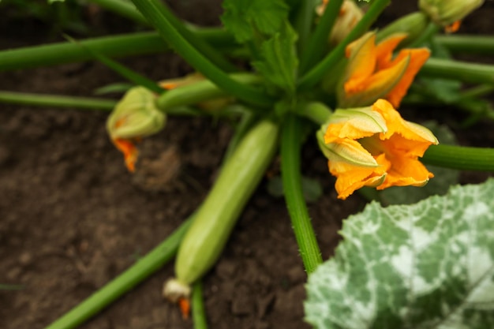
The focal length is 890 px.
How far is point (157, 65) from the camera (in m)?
0.914
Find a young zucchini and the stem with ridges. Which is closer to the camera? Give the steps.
Young zucchini: at (222, 208), depth ≈ 74.7 cm
Stem with ridges: at (297, 193), depth ≈ 66.4 cm
Comparison: 66.4 < 74.7
Closer: stem with ridges
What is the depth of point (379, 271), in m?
0.526
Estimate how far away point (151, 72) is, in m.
0.911
